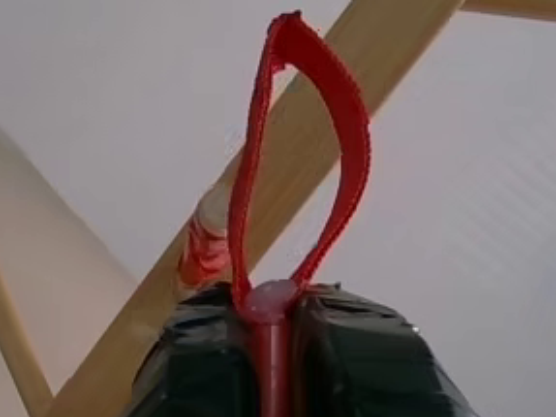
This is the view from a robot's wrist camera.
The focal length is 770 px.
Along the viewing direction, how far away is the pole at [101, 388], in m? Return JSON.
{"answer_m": 0.195}
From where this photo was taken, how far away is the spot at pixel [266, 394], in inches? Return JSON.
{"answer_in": 3.3}
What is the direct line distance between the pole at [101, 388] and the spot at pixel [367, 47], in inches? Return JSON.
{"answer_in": 4.2}
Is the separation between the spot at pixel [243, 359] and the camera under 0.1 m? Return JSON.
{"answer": true}
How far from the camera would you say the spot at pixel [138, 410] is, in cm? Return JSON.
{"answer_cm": 7.0}
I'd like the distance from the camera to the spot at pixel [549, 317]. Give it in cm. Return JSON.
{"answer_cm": 83.9}
